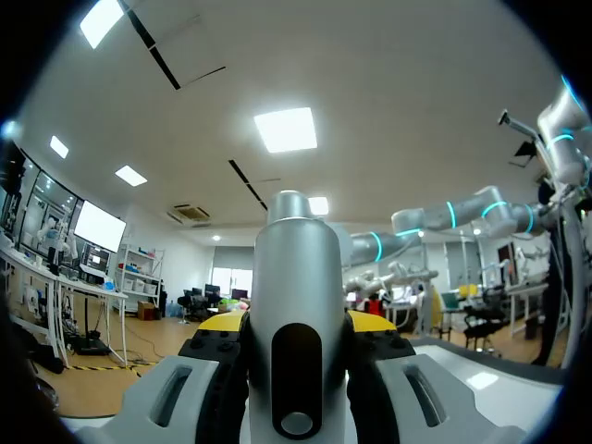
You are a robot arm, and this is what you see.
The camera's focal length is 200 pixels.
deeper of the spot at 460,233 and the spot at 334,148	spot at 460,233
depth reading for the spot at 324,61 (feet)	3.8
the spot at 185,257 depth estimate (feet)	16.4
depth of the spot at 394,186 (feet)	9.4
